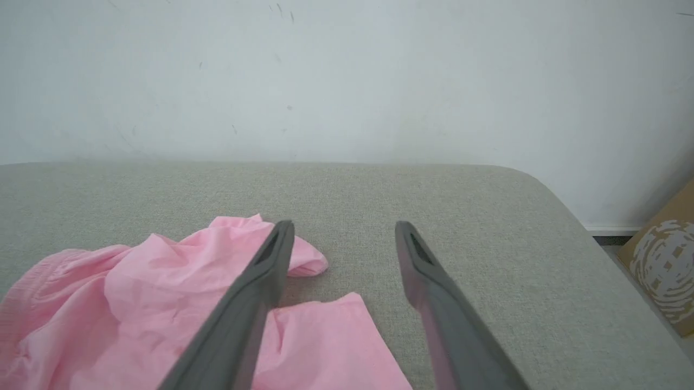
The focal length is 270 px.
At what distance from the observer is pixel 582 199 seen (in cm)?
63.3

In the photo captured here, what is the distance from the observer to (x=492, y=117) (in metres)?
0.515

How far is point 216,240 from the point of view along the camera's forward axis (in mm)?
231

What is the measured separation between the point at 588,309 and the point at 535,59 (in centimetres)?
41.6

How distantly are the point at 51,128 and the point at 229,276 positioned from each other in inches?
28.55

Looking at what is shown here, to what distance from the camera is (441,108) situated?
50.8 cm

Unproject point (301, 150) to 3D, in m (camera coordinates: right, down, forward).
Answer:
(-0.103, -0.144, 0.586)

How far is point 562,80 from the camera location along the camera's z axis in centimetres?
46.1

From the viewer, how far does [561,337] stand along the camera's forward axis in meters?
0.227

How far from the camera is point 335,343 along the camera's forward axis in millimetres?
212

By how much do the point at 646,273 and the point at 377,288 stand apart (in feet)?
2.465

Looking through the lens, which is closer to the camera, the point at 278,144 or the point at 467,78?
the point at 467,78

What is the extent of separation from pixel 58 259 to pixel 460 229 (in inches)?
16.51

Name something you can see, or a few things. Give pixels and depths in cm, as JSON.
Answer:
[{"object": "shorts", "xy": [163, 303], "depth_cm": 21.1}]

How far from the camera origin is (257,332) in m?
0.071

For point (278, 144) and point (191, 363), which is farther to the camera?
point (278, 144)

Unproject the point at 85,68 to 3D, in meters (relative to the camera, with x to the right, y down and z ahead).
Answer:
(-0.504, -0.283, 0.481)
